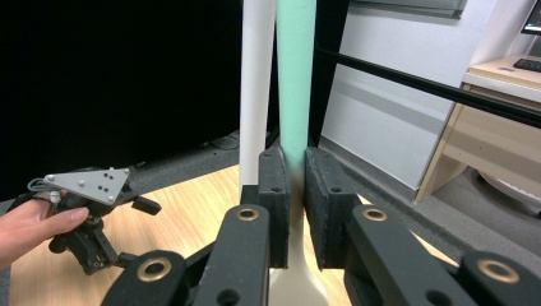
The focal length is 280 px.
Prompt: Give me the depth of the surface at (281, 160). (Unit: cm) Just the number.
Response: 9.4

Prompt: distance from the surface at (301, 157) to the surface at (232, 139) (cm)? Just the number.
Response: 192.9

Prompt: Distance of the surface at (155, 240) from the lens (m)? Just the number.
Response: 0.466

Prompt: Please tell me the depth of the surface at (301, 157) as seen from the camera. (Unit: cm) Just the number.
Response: 10.0

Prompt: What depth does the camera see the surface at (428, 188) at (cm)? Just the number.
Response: 145.7

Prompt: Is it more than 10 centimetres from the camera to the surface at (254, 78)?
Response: Yes.

